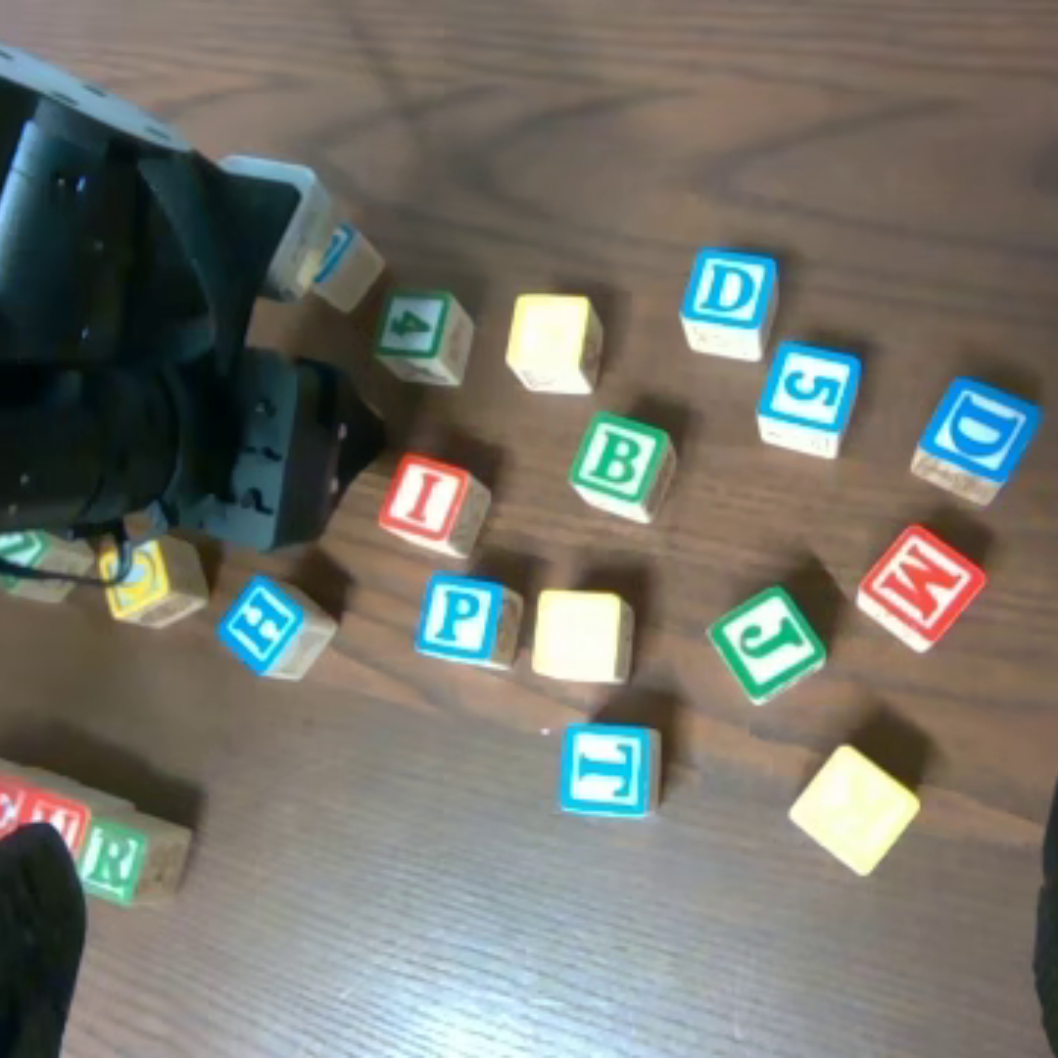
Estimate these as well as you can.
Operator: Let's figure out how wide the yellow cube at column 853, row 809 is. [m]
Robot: Roughly 0.031 m
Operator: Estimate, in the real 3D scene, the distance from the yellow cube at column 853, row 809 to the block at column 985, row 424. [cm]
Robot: Roughly 13.6 cm
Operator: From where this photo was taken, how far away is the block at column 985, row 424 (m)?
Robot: Roughly 0.321 m
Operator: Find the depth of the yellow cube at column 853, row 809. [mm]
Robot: Roughly 306 mm
